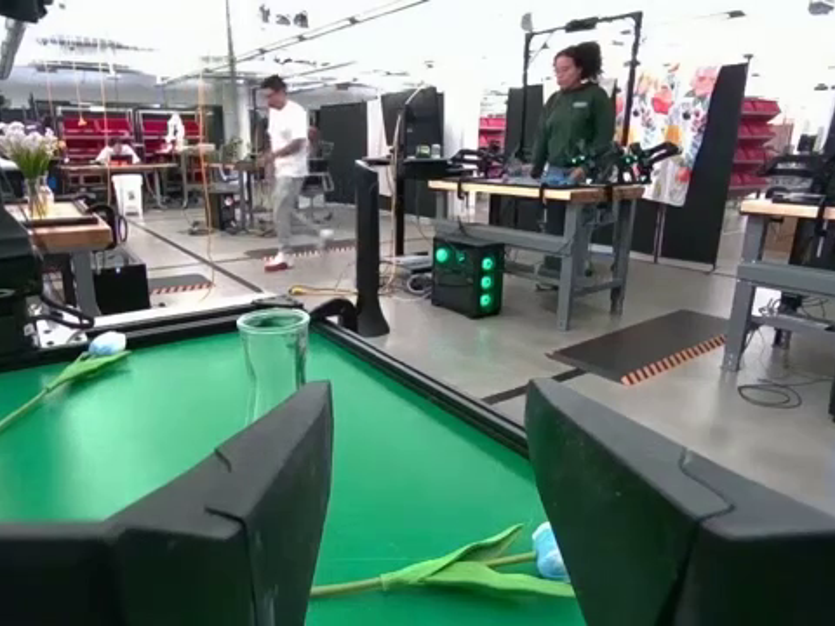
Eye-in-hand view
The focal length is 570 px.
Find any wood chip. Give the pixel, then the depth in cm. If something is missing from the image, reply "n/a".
n/a
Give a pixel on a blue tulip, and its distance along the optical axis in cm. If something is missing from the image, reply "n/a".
<541, 555>, 32 centimeters
